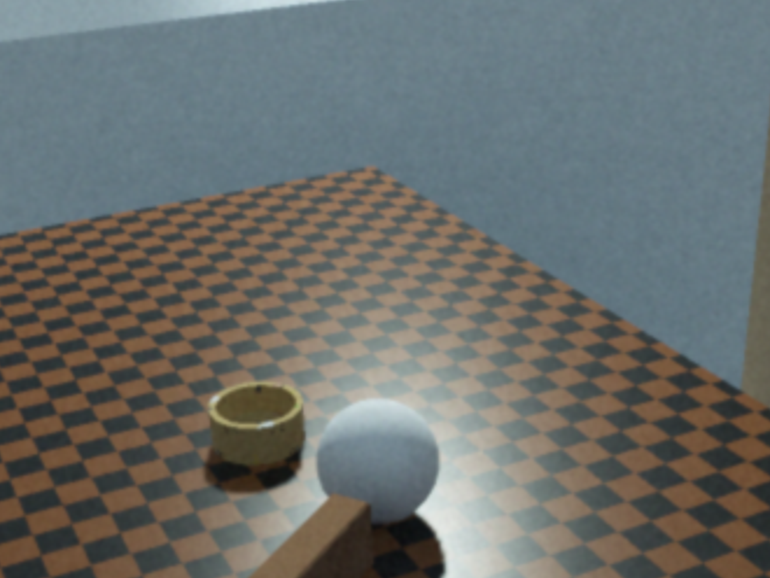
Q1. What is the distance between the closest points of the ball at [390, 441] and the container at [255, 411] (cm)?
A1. 3.2

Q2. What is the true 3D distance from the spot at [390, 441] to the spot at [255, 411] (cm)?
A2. 10.4

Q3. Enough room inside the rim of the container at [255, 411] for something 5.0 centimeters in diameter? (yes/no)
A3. no

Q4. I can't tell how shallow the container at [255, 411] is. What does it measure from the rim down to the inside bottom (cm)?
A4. 1.2

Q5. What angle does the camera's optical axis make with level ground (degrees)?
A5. 24

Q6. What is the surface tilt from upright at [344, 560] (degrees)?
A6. 0

